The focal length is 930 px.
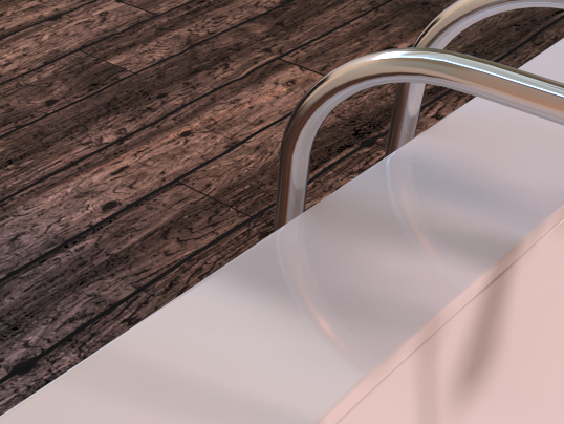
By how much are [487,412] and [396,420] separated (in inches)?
5.9

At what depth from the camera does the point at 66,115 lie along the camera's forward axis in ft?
7.16

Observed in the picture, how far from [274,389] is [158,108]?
1.73 metres

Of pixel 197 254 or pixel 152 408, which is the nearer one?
pixel 152 408

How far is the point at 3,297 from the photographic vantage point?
163 cm

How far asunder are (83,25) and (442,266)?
83.5 inches

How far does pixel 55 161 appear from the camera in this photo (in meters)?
2.02

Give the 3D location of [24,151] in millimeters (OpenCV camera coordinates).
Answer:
(-572, -136, 2044)

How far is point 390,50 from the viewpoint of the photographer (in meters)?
0.61

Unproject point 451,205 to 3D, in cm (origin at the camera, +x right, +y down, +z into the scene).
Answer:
(13, 0, 72)

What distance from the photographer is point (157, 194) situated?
1924 mm

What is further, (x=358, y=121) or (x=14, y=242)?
(x=358, y=121)

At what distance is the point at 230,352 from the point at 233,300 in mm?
50

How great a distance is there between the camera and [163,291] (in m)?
1.67

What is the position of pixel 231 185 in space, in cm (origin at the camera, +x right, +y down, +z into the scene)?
(-11, -6, 197)

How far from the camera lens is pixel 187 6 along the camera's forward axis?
2.73 meters

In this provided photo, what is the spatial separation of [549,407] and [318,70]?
1658mm

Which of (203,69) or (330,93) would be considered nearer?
(330,93)

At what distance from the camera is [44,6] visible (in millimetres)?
2700

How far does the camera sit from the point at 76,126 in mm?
2144

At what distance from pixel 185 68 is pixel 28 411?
1.94 meters

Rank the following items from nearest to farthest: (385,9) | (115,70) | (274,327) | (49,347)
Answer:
(274,327) → (49,347) → (115,70) → (385,9)

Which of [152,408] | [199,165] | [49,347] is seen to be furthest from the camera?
[199,165]
